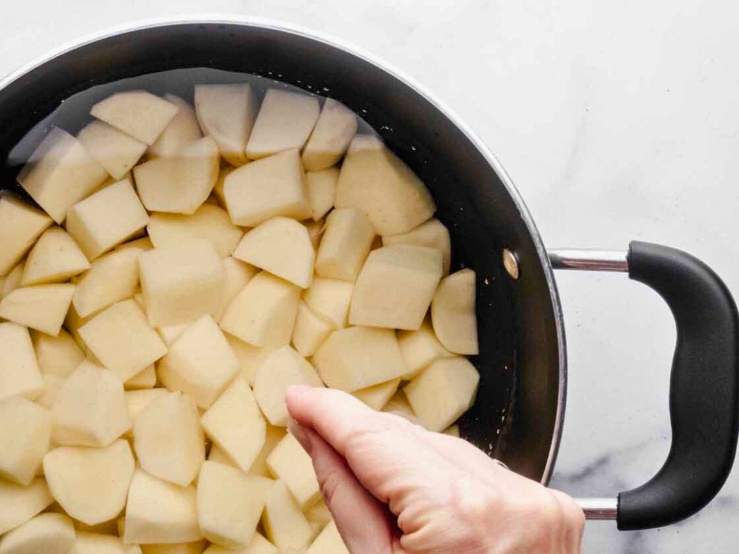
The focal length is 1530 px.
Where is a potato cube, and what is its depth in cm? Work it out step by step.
Location: (382, 187)
Edges: (347, 152), (420, 224)
Apparent size = √((420 - 347)² + (224 - 152)²) = 103 px
Physical size ≈ 4.2 cm
Depth = focal length · physical size / apparent size = 1530 · 4.2 / 103 = 62.4 cm
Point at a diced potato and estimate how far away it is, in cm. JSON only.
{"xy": [6, 440], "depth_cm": 61.7}
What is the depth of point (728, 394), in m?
0.546
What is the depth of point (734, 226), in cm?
65.0
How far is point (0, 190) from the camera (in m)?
0.639
